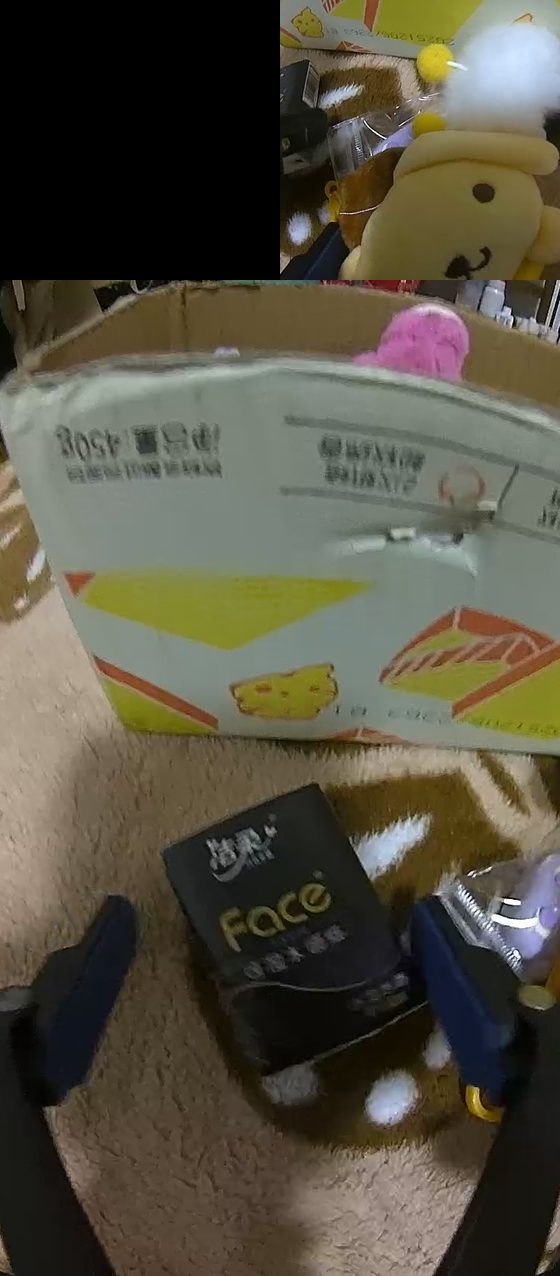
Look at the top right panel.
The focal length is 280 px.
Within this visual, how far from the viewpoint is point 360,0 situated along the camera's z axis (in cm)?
13.0

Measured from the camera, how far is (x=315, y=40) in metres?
0.177

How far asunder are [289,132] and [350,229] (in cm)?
5.9

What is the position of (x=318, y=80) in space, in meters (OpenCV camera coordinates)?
(-0.064, -0.037, 0.167)

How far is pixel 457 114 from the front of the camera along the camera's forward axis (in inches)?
4.20

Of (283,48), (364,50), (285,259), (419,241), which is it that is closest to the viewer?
(419,241)

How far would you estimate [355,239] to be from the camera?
103 mm

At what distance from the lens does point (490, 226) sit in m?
0.080

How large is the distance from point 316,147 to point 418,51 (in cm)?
7.6

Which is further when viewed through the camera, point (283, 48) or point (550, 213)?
point (283, 48)

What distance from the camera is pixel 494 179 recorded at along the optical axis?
8.5 cm

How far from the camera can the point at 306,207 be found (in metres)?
0.145

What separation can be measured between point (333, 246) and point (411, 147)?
0.048 metres

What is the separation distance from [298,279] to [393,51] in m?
0.130

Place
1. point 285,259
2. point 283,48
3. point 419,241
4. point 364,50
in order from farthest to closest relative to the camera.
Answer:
point 283,48 → point 364,50 → point 285,259 → point 419,241

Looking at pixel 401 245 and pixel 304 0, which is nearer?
pixel 401 245

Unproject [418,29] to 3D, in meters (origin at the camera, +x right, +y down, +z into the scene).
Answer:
(-0.002, -0.056, 0.137)

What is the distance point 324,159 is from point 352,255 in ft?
0.221

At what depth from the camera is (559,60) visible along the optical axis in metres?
0.094

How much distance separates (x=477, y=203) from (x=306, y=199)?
0.104m

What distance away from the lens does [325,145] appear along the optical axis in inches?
5.99

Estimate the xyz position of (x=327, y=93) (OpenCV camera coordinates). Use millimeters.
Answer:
(-59, -29, 171)
